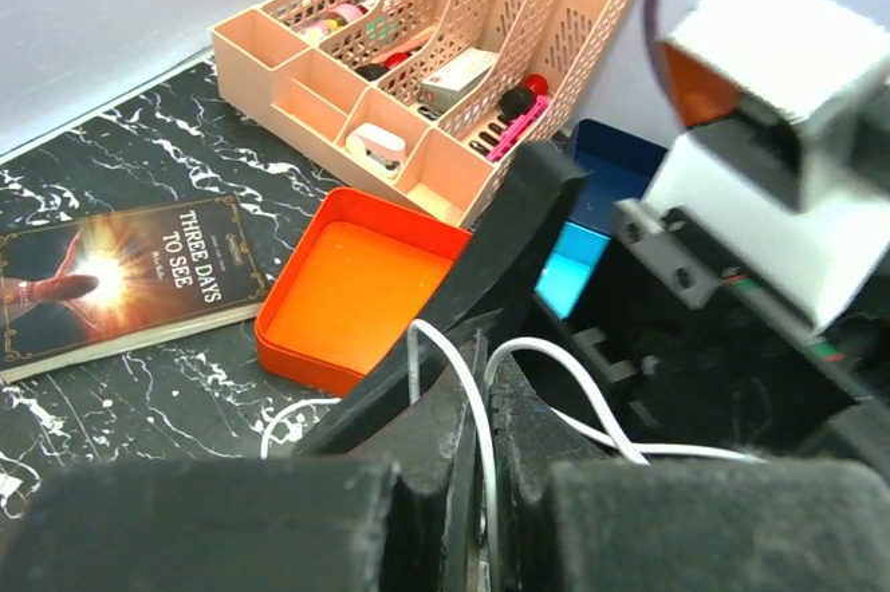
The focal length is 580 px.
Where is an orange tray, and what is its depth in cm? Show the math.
Position in the image: (375, 255)
Edge pixels: (299, 382), (402, 208)
Span in the image = sqrt((402 - 299)**2 + (382 - 208)**2) = 202 px
Actual span ~ 19.9 cm
Depth = focal length * actual span / span in the image = 580 * 19.9 / 202 = 57.1 cm
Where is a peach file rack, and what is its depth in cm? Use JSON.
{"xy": [530, 7], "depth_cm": 66.3}
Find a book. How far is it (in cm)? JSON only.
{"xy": [118, 281], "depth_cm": 50.5}
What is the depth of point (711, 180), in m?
0.151
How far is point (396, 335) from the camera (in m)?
0.564
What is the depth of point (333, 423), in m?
0.169
